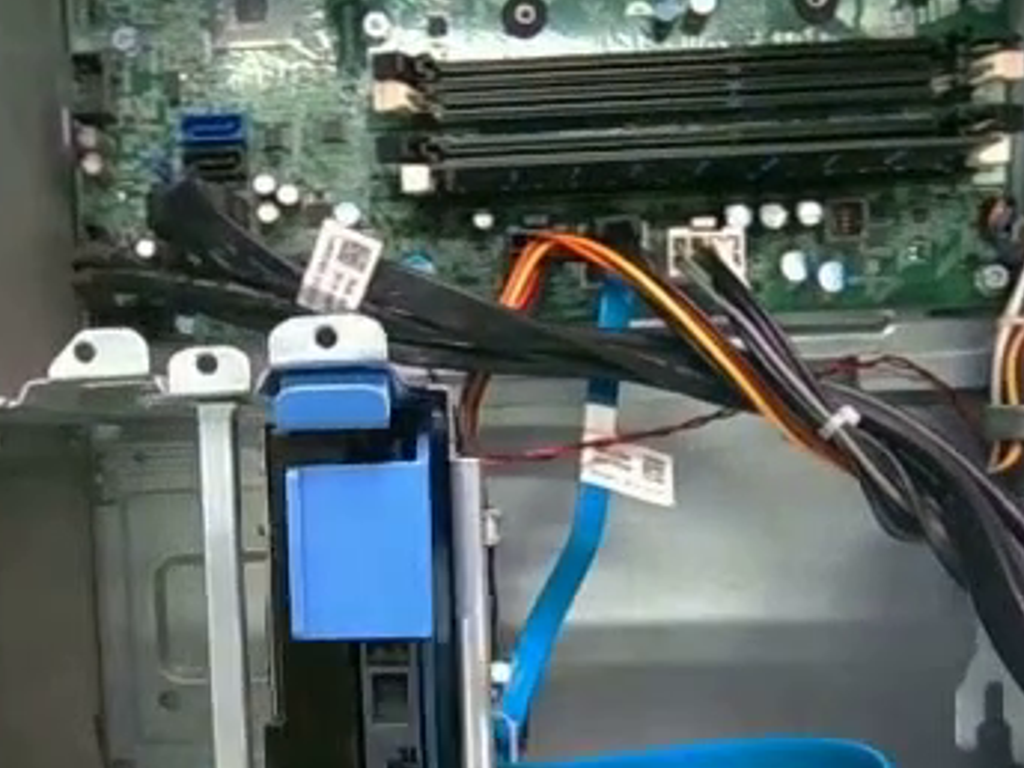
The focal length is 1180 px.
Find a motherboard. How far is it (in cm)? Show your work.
Position in the image: (448, 22)
Edges: (69, 49), (1013, 49)
Span in pixels = 1013 - 69 = 944 px
Actual span ≈ 24.2 cm
Depth = focal length * actual span / span in pixels = 1180 * 24.2 / 944 = 30.2 cm
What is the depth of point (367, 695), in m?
0.18
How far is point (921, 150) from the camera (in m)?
0.28
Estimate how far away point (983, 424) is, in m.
0.30
